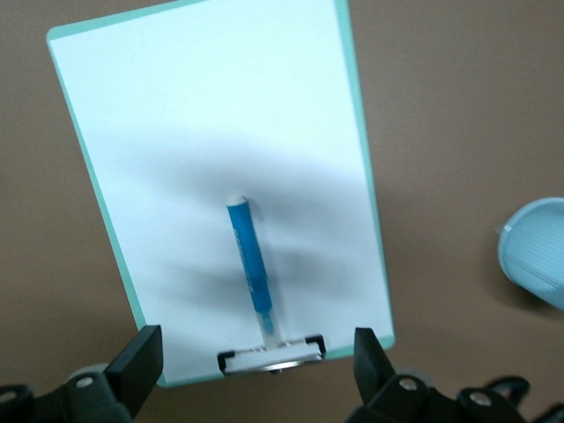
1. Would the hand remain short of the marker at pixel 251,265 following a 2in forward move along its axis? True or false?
true
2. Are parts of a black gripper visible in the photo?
Yes, they are visible.
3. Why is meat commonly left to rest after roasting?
Resting allows the meat to retain more of its juices when it is carved.
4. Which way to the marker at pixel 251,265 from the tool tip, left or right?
left
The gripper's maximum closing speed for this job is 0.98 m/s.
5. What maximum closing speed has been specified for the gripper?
0.98 m/s
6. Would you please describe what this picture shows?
A clipboard holding white paper lies on a brown surface with a blue marker on top of it, while a light blue object sits to the right and black gripper fingers appear along the bottom edge.
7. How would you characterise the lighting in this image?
The lighting is uneven, with bright paper, a dimmer brown surface and soft shadows.
